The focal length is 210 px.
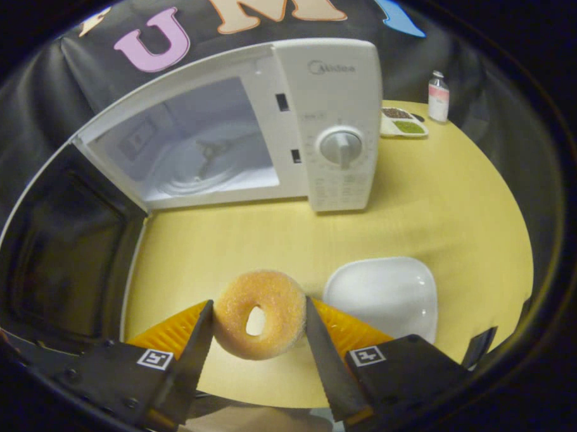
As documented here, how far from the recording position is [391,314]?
196 mm

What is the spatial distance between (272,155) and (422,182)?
0.888 ft

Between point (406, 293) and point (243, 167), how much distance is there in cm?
32.8

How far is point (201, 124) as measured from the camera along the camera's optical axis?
1.354ft

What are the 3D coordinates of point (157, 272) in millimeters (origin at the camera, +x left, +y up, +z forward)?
(227, -115, 286)

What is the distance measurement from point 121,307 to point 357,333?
1.270 ft

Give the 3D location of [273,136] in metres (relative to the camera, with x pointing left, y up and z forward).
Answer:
(0.014, 0.105, 0.218)

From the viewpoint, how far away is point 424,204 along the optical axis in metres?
0.276

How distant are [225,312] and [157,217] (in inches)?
13.97

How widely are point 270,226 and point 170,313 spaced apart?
22.8 centimetres

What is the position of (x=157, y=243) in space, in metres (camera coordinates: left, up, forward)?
(0.249, -0.059, 0.324)

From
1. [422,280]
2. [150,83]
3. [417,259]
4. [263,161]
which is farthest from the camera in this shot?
[263,161]

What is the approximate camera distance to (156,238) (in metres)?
0.331

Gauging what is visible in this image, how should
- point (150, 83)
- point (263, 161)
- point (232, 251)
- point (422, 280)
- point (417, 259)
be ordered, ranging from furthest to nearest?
point (263, 161)
point (232, 251)
point (417, 259)
point (422, 280)
point (150, 83)

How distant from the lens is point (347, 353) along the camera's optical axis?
0.068 m

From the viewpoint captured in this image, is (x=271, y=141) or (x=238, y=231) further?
(x=238, y=231)

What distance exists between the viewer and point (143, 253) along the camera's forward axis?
12.35 inches

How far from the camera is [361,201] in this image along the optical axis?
270 millimetres

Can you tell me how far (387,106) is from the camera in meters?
0.475

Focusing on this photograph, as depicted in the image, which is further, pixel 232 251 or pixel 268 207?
pixel 268 207

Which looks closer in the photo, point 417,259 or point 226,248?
point 417,259

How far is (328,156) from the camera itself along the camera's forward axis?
20.2 cm

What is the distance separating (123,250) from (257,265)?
0.261m
